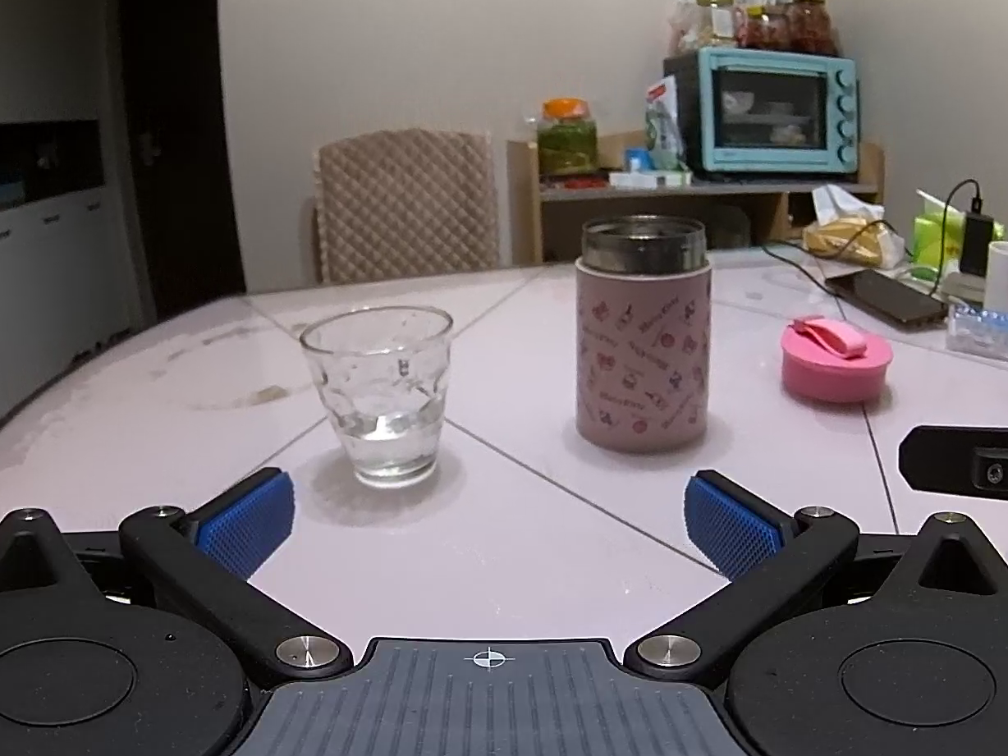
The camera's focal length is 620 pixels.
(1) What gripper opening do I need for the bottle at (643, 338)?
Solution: About 8.0 cm across.
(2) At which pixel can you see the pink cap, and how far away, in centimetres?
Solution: (836, 363), 37.6 cm
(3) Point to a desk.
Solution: (100, 391)
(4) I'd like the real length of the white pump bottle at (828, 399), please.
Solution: I don't see a white pump bottle.
